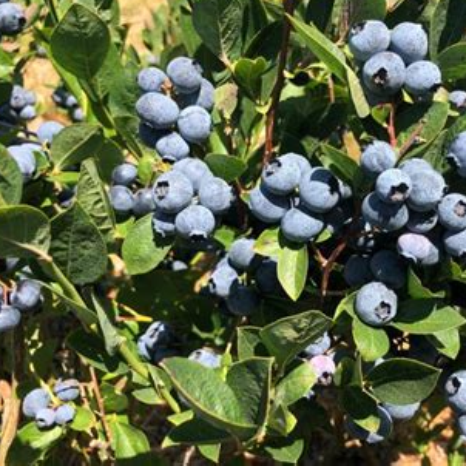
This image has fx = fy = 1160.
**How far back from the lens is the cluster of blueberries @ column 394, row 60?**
38.1 cm

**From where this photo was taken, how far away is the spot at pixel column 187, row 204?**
40.6 cm

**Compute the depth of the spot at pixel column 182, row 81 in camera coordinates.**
42.1 cm

